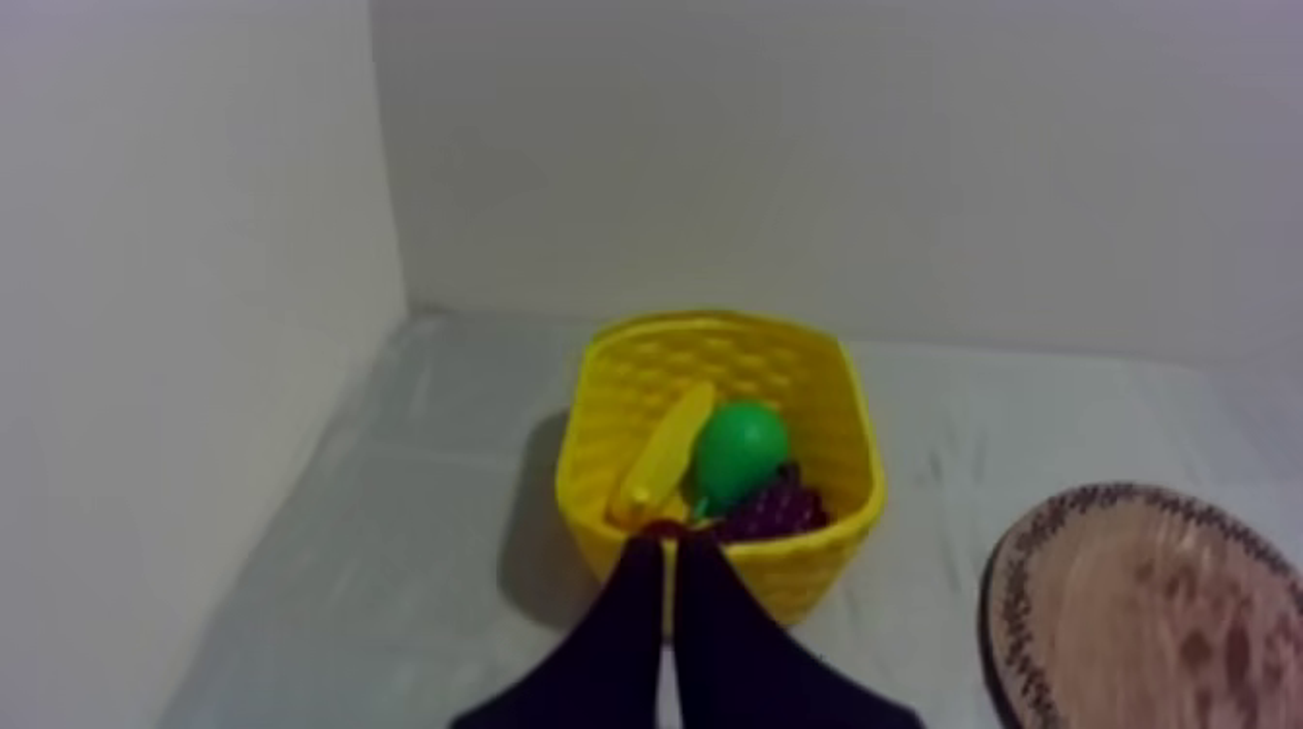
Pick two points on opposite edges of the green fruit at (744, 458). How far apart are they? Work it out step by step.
Actual size ≈ 6.5 cm
Edges: (695, 458), (788, 458)
Apparent size = 788 - 695 = 93 px
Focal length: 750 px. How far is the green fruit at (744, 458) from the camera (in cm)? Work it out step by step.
Depth = focal length · actual size / apparent size = 750 · 6.5 / 93 = 52.4 cm
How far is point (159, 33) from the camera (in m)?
0.350
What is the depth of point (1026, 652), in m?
0.417
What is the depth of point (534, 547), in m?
0.515
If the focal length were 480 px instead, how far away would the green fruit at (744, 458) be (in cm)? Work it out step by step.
Depth = focal length · actual size / apparent size = 480 · 6.5 / 93 = 33.5 cm
